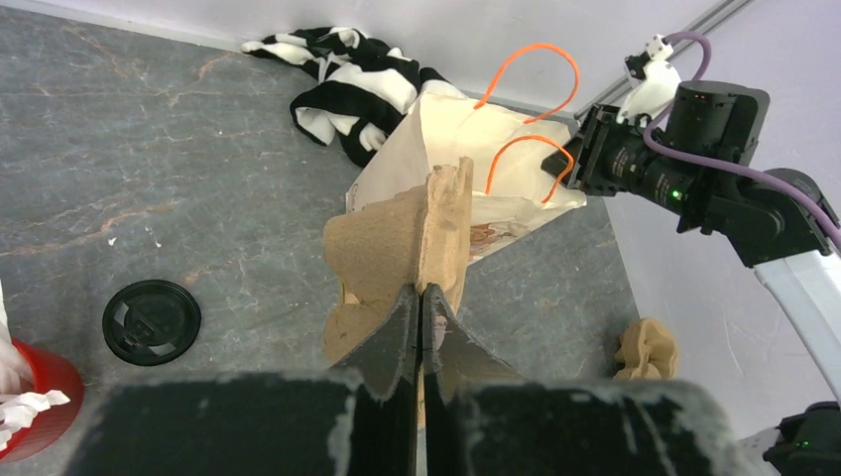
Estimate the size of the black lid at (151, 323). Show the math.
Physical span ~ 9.4 cm
Opposite edges: (145, 280), (157, 364)
Apparent span = sqrt((157 - 145)**2 + (364 - 280)**2) = 85 px
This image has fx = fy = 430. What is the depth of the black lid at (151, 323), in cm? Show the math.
Distance = focal length * physical span / apparent span = 430 * 9.4 / 85 = 47.6 cm
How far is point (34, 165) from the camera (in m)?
0.499
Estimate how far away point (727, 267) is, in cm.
79.1
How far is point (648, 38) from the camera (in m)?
0.847
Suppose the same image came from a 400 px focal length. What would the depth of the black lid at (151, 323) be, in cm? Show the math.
Distance = focal length * physical span / apparent span = 400 * 9.4 / 85 = 44.2 cm
